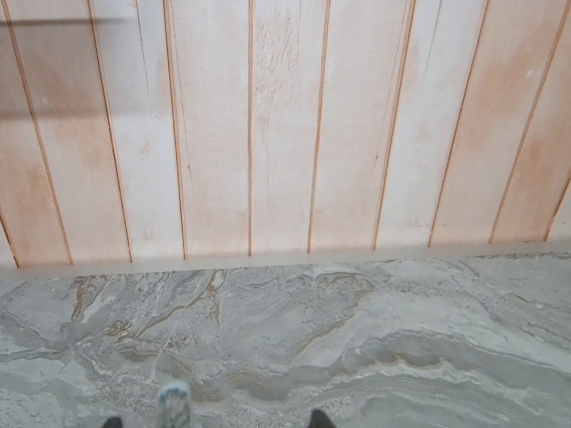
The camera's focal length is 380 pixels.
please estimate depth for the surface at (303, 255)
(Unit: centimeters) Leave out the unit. 41.8
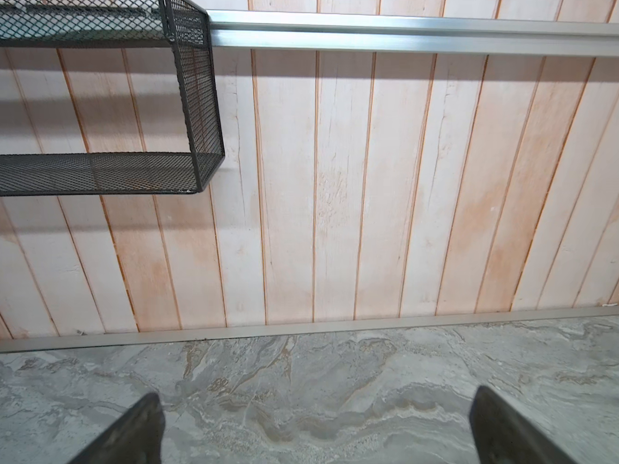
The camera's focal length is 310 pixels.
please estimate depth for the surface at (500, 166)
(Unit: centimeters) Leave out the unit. 41.0
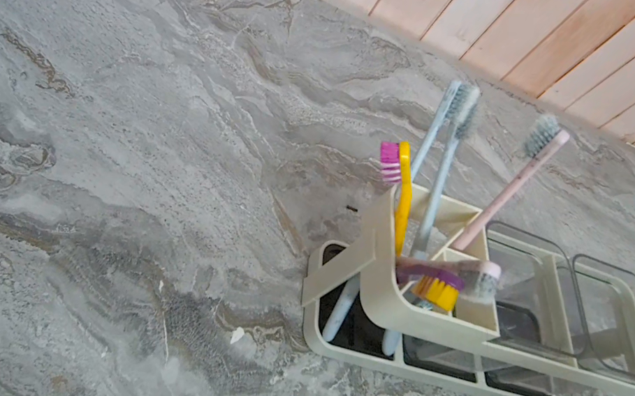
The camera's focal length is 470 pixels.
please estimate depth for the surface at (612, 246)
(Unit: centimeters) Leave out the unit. 58.0
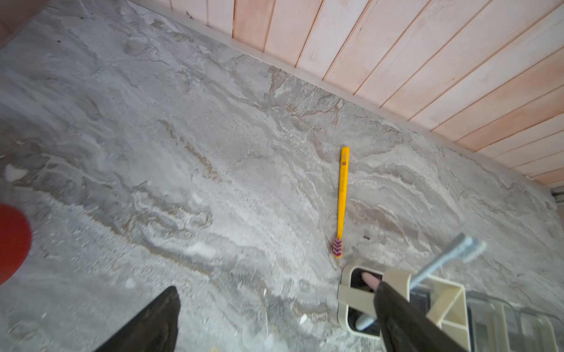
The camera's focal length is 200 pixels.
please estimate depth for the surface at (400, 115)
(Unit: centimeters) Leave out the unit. 43.8
